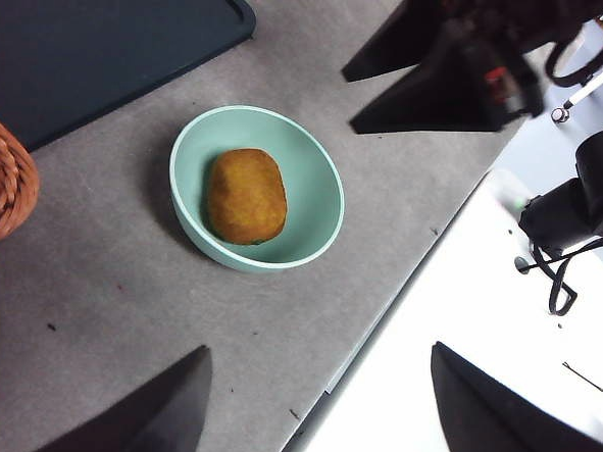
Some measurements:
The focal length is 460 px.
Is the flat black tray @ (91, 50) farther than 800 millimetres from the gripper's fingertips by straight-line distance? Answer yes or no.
no
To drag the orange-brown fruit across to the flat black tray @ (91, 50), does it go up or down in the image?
up
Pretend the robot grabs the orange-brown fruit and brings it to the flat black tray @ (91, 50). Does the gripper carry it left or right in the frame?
left
